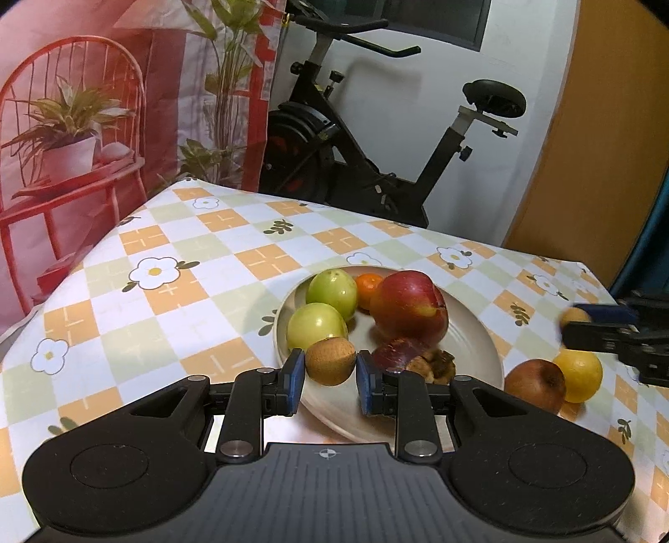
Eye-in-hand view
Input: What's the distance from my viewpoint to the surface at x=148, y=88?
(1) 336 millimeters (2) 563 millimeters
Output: (2) 563 millimeters
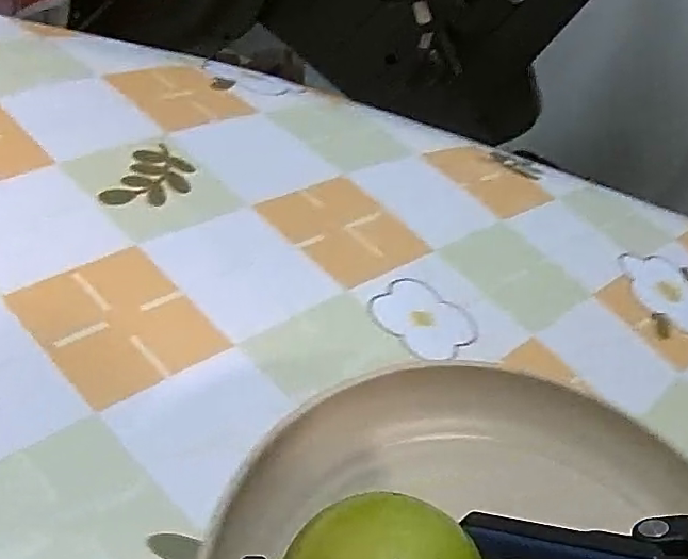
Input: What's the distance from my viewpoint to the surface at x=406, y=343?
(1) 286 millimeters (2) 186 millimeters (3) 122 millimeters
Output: (1) 286 millimeters
